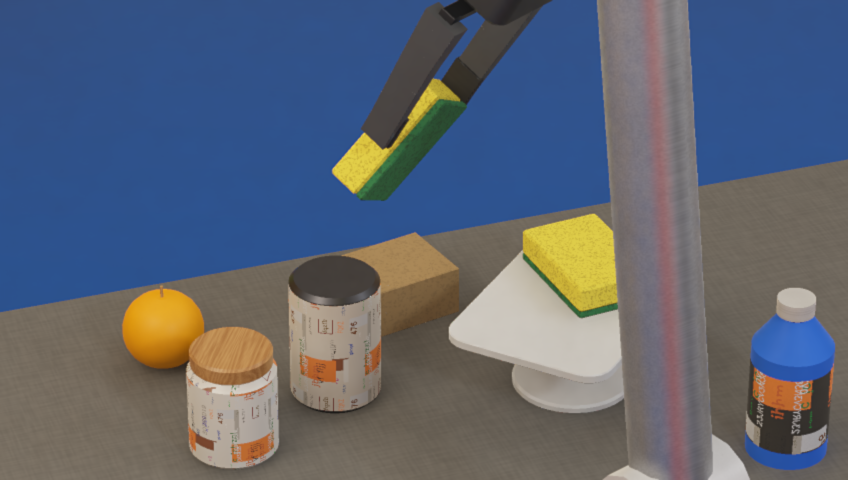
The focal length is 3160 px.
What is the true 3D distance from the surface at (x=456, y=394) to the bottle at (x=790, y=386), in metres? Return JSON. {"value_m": 0.29}
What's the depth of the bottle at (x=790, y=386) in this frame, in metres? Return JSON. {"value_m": 2.45}
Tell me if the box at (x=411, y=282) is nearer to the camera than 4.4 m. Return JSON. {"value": true}
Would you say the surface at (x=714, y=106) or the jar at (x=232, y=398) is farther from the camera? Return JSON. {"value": "surface at (x=714, y=106)"}
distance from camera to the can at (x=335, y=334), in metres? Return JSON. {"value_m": 2.52}
